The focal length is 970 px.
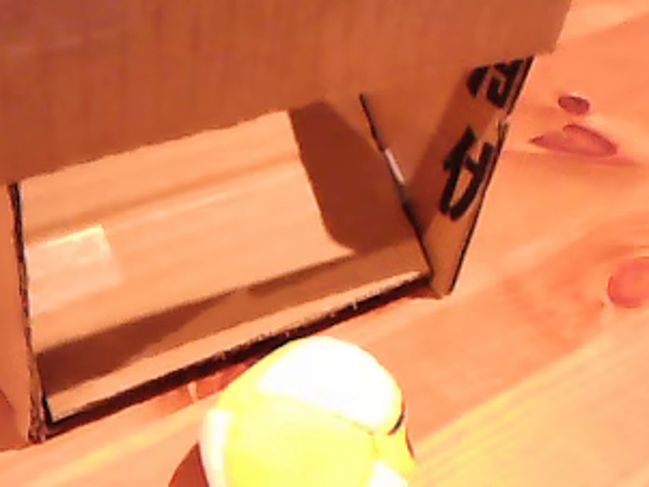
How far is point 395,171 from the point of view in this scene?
1.129 ft

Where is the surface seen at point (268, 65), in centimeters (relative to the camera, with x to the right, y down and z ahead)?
(-1.3, -4.1, 23.1)

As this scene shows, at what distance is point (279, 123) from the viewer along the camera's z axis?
1.093ft

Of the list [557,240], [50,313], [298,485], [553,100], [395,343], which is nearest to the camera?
[298,485]

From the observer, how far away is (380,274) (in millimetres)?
336

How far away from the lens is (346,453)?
245mm

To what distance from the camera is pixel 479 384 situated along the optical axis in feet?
1.051

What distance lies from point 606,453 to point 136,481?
14.9 centimetres

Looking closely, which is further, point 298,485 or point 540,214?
point 540,214

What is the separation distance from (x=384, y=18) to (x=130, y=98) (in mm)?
65

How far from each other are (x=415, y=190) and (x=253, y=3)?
13.5 cm

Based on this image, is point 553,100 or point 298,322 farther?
point 553,100

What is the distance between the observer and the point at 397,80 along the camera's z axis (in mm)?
258

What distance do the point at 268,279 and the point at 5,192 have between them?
116 millimetres

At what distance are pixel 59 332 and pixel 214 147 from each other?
7.8 cm

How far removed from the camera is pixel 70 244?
299 mm

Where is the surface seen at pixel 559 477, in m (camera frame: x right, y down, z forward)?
(0.074, 0.074, 0.299)

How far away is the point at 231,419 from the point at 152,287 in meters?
0.068

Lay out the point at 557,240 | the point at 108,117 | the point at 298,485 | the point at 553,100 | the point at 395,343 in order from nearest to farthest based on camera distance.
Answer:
the point at 108,117 < the point at 298,485 < the point at 395,343 < the point at 557,240 < the point at 553,100

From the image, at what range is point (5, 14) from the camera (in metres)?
0.191

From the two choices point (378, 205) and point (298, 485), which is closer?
point (298, 485)

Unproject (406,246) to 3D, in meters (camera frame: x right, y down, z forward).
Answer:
(0.029, 0.001, 0.341)

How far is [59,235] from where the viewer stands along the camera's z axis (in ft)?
0.978
